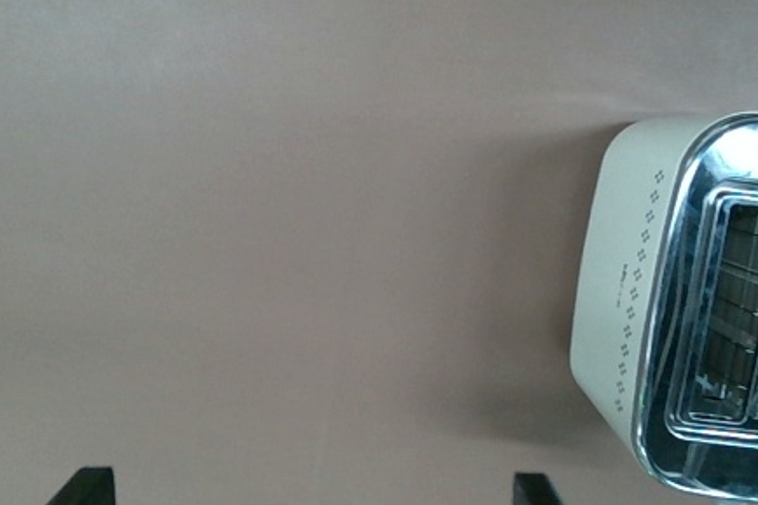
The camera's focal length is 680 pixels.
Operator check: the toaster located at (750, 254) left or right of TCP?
right
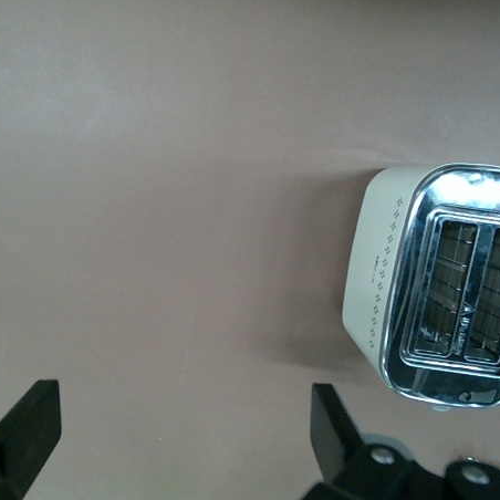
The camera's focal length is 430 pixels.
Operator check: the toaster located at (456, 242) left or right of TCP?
right
